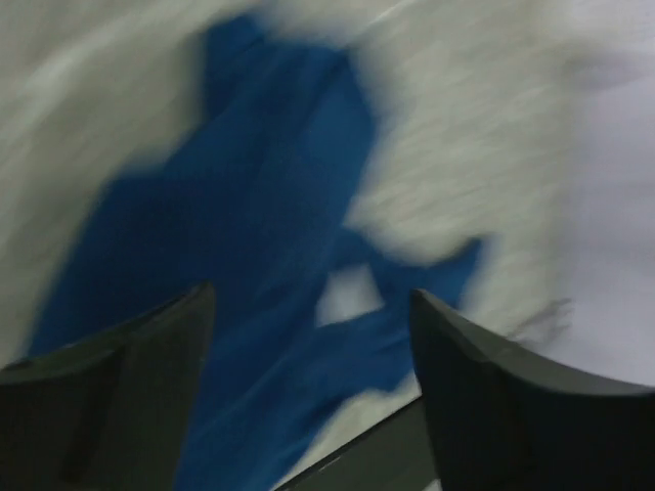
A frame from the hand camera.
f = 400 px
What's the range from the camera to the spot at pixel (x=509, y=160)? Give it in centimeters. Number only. 48.2
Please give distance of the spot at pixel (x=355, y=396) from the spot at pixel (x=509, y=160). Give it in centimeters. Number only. 33.7
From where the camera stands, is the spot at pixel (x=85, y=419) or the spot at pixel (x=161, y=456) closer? spot at pixel (x=85, y=419)
